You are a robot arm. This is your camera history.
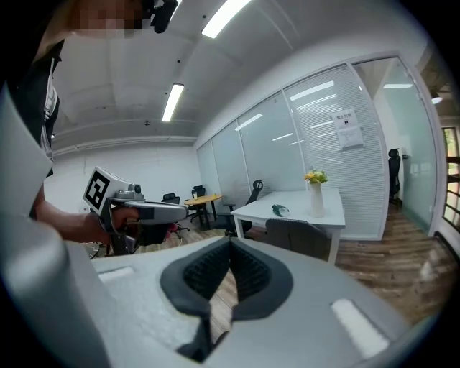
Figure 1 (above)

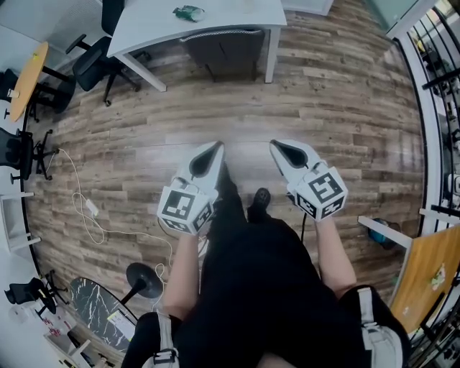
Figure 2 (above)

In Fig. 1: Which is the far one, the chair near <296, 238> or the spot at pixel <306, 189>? The spot at pixel <306, 189>.
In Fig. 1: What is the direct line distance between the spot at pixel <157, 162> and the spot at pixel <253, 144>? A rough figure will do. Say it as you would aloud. Three hundred six centimetres.
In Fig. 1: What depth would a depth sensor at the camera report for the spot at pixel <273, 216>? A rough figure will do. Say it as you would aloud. Eighty-three centimetres.
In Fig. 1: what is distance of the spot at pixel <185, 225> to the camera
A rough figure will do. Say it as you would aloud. Two hundred eighty-five centimetres.
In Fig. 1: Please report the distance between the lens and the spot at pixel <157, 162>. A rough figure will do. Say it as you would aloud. Three hundred twelve centimetres.
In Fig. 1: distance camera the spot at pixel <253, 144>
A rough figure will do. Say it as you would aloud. Two hundred one centimetres.
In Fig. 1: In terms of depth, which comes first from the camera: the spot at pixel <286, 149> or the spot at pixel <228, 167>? The spot at pixel <286, 149>.
